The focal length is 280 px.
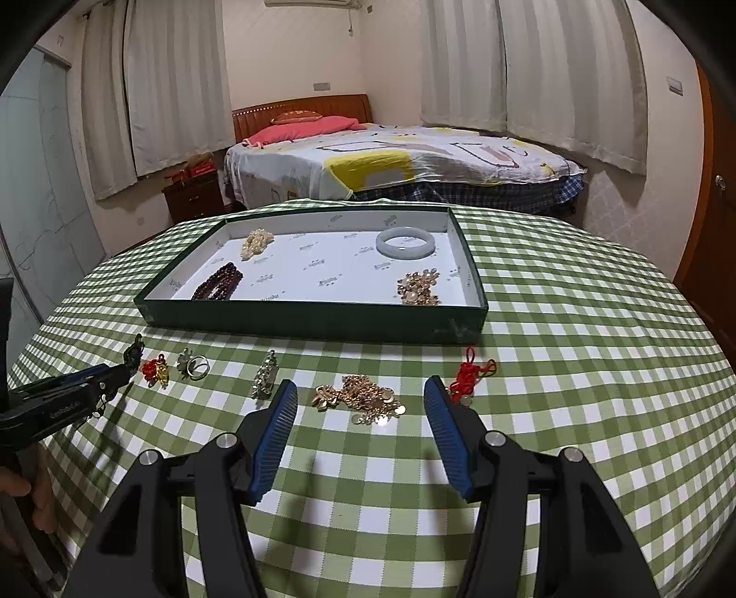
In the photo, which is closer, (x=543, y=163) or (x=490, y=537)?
(x=490, y=537)

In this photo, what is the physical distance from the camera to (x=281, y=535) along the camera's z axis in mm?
106

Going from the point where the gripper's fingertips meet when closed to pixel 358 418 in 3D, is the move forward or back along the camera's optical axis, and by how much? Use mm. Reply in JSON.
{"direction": "forward", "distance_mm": 31}

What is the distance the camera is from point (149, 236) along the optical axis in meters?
1.99

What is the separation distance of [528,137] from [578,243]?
1409 mm

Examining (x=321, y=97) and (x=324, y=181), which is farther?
(x=321, y=97)

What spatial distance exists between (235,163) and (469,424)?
208.9cm

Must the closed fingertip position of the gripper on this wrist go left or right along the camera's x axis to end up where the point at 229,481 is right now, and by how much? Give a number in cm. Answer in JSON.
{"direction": "left", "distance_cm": 3.5}

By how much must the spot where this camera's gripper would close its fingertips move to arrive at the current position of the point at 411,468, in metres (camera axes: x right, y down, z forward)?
(0.027, 0.045, 0.004)

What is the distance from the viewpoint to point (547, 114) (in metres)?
0.97

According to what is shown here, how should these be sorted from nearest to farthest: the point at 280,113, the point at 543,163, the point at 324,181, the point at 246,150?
the point at 324,181
the point at 543,163
the point at 246,150
the point at 280,113

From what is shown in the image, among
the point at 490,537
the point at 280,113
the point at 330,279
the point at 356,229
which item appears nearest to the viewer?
the point at 490,537

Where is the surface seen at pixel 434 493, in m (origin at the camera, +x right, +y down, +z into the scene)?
(0.039, 0.091, 0.119)

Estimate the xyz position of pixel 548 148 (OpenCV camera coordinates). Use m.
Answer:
(1.067, -0.941, 1.105)

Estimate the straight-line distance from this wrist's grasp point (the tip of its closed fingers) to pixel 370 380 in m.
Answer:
0.05

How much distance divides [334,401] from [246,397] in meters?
0.06

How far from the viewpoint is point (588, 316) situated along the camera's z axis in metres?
0.20

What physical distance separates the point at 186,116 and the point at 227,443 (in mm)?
2641

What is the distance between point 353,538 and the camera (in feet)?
0.34

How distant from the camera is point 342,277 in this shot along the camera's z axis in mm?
280

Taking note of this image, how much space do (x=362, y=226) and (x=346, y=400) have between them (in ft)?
0.85

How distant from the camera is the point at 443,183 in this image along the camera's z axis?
2.194 ft

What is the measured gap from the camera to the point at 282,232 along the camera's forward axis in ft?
1.26

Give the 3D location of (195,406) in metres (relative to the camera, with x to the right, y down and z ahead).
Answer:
(-0.116, 0.065, 0.170)

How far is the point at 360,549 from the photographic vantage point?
0.10 m

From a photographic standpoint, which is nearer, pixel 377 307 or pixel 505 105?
pixel 377 307

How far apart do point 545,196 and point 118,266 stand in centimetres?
146.5
